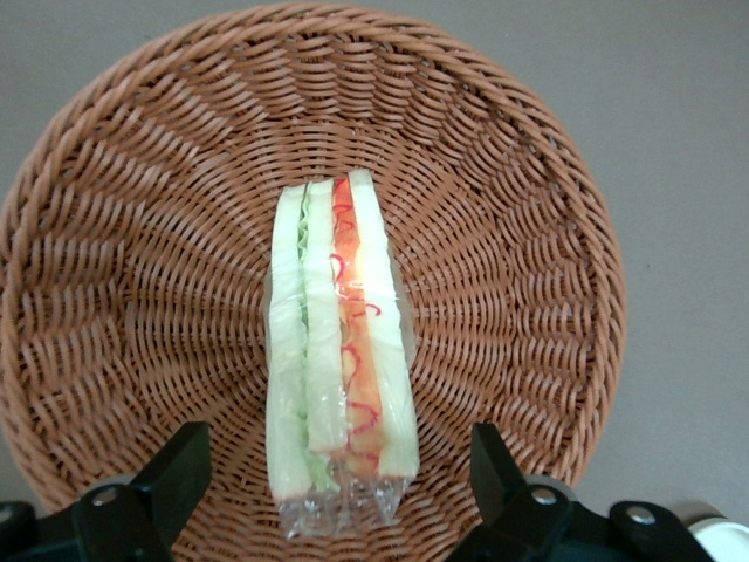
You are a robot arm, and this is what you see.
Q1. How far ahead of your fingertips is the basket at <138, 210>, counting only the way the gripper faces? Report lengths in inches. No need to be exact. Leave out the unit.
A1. 3

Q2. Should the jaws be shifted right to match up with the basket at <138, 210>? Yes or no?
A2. No

